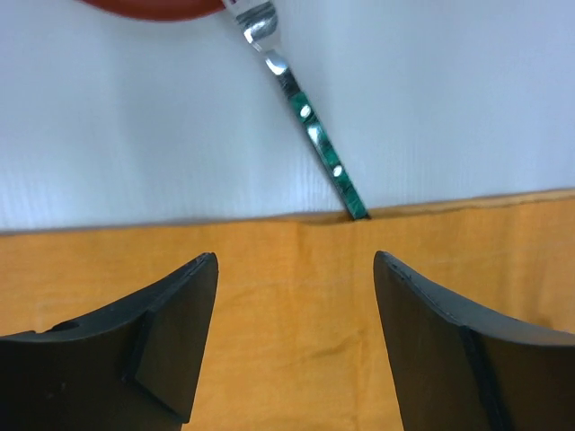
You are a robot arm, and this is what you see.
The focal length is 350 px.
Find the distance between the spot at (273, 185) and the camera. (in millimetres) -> 239 mm
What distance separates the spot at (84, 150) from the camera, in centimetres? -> 20.1 cm
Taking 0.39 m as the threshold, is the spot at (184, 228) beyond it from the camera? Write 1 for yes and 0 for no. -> 0
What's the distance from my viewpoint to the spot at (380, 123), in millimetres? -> 250 mm
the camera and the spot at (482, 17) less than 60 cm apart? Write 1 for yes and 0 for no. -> 1
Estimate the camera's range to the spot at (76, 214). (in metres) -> 0.209 m
